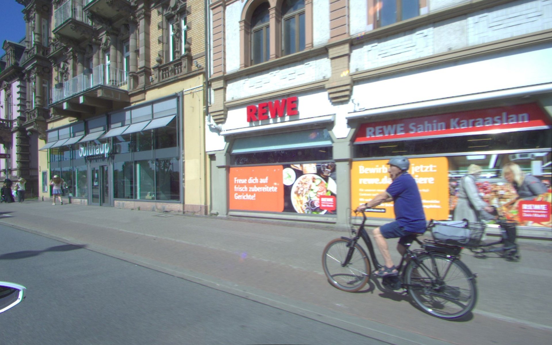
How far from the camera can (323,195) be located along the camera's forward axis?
857cm

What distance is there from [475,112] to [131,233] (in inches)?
364

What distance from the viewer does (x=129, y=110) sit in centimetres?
1364

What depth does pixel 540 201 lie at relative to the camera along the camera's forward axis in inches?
232

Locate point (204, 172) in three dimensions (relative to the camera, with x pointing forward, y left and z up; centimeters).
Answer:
(1113, 283, 19)

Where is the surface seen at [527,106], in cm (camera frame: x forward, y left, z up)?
(601, -535, 145)

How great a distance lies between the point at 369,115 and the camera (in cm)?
736

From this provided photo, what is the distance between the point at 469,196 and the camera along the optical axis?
5.24 meters

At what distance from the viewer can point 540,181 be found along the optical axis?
19.4ft

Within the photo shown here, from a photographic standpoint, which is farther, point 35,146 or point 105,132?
point 35,146

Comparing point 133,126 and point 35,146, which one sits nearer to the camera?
point 133,126

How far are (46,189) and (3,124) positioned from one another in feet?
34.8

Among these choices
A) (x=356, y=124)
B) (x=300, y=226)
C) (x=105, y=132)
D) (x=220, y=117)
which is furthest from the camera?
(x=105, y=132)

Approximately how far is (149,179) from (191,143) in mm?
4015

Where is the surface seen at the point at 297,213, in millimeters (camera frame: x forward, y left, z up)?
(9018, -673, -1092)

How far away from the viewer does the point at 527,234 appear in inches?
233

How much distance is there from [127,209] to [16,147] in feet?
62.1

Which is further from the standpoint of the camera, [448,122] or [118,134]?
[118,134]

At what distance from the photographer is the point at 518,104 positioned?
601 cm

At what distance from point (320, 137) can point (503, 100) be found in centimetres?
441

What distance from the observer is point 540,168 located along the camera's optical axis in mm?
5911

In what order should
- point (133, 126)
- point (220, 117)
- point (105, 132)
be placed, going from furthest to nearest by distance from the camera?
point (105, 132), point (133, 126), point (220, 117)

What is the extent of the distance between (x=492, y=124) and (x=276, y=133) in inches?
226
